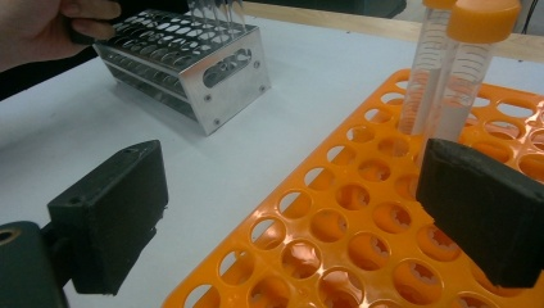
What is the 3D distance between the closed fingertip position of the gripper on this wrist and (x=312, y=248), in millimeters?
50

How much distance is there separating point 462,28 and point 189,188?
8.57 inches

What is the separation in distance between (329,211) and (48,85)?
21.51 inches

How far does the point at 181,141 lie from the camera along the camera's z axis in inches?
11.67

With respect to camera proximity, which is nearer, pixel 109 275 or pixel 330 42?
pixel 109 275

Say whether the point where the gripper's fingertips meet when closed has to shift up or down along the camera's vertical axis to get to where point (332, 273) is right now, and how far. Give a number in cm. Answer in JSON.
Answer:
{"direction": "down", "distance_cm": 4.9}

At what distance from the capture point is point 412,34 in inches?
15.74

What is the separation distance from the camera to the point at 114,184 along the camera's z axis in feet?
0.221

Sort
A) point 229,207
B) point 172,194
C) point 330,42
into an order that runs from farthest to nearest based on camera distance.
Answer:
1. point 330,42
2. point 172,194
3. point 229,207

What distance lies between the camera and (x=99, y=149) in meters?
0.316

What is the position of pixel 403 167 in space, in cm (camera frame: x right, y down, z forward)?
(7.5, 0.8, 15.7)

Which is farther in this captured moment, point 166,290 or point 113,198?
point 166,290

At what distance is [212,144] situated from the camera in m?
0.283

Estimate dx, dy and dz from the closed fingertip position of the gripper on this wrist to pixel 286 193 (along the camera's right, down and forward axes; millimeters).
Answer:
(0, 16, 49)

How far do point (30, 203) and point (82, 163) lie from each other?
2.29 inches

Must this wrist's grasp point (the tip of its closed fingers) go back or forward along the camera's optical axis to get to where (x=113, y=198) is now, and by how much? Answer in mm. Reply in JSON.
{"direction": "back", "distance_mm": 46}

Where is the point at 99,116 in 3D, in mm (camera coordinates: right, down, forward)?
(-229, -50, 369)

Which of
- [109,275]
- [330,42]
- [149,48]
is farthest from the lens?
[330,42]

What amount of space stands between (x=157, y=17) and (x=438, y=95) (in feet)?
1.233

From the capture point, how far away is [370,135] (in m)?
0.184

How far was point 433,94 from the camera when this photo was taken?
0.155 m

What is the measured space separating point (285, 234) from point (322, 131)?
0.464 feet

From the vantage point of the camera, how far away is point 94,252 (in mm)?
62

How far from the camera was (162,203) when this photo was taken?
8.6 cm

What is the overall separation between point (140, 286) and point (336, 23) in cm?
46.8

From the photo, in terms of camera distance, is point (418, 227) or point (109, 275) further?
point (418, 227)

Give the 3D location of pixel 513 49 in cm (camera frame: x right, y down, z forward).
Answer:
(28.5, -12.3, 32.6)
